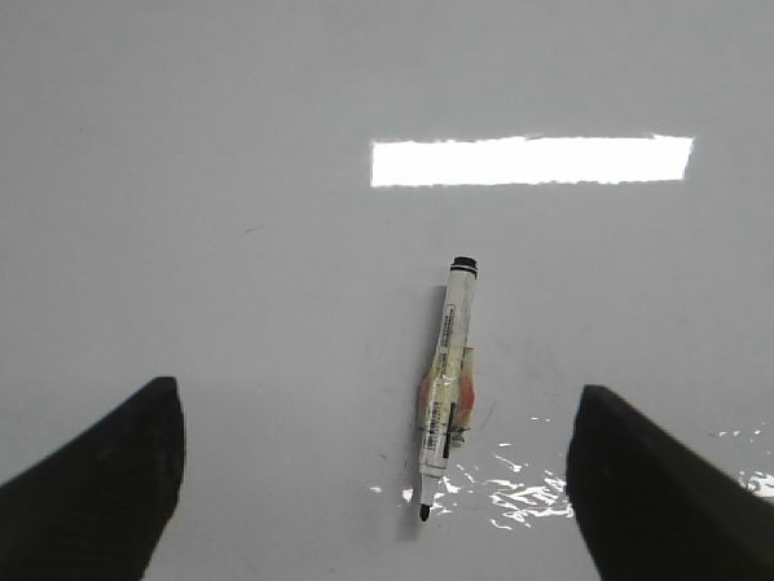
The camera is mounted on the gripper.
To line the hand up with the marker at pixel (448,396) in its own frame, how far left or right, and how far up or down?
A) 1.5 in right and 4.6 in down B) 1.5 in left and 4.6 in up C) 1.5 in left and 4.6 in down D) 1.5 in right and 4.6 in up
A
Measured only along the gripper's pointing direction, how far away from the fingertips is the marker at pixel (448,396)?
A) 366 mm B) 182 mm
B
